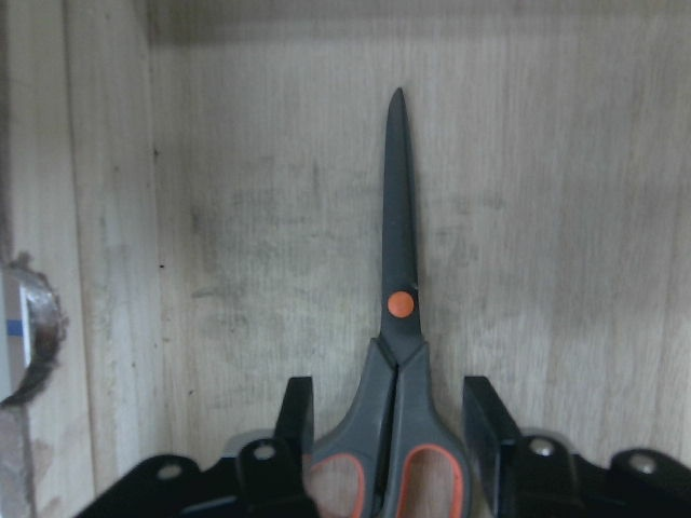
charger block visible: no
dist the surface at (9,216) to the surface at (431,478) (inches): 7
